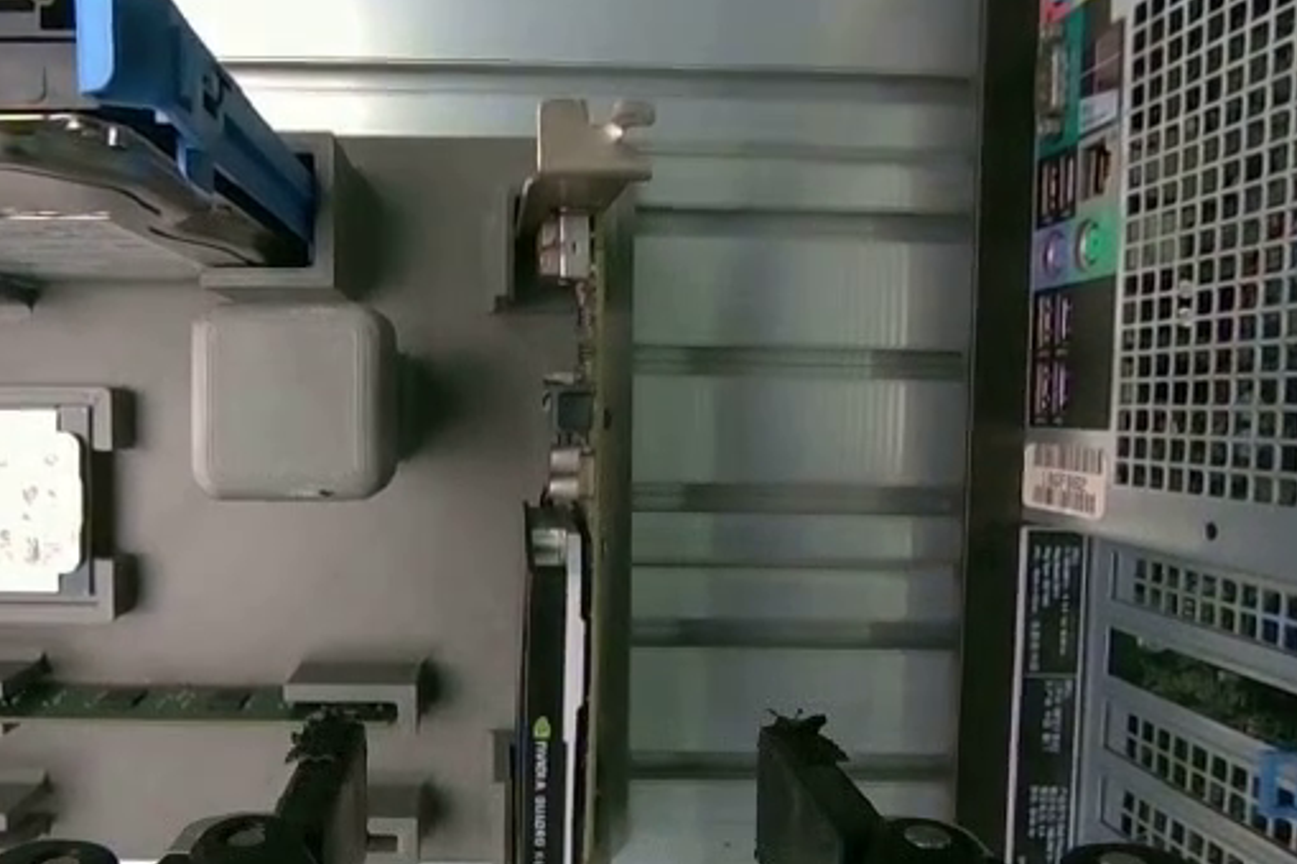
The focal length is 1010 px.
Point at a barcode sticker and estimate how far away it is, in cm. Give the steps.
Pixel: (1066, 480)
Edges: (1062, 514), (1068, 445)
Apparent size = √((1068 - 1062)² + (514 - 445)²) = 69 px
Actual size ≈ 1.8 cm
Distance = focal length · actual size / apparent size = 1010 · 1.8 / 69 = 26.3 cm
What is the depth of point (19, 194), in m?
0.16
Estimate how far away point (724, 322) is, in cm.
28.9
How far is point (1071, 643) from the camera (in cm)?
27.5
